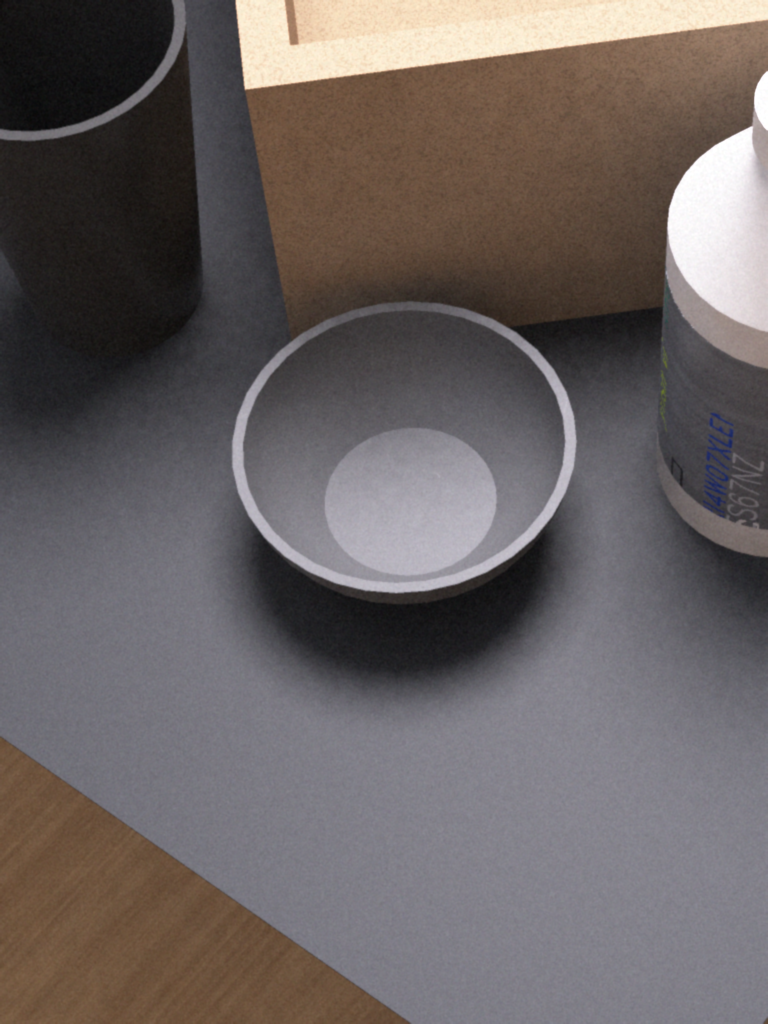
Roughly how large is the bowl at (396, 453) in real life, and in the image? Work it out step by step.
True size ~ 9.4 cm
Edge pixels: (233, 453), (574, 453)
Size in the image = 574 - 233 = 341 px
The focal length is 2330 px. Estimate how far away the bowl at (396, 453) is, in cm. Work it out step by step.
Depth = focal length * true size / size in the image = 2330 * 9.4 / 341 = 64.2 cm
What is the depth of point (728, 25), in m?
0.599
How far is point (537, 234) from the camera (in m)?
0.664
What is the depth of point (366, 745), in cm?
63.3
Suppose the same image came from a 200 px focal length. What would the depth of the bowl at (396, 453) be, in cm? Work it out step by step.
Depth = focal length * true size / size in the image = 200 * 9.4 / 341 = 5.5 cm
